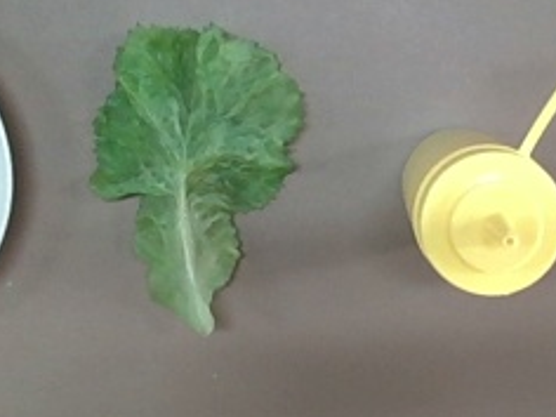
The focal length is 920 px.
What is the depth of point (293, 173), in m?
0.541
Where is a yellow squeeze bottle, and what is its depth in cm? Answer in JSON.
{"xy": [486, 208], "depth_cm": 37.1}
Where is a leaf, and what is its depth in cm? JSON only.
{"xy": [203, 114], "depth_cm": 52.2}
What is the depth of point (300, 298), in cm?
55.2
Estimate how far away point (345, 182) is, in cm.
54.2
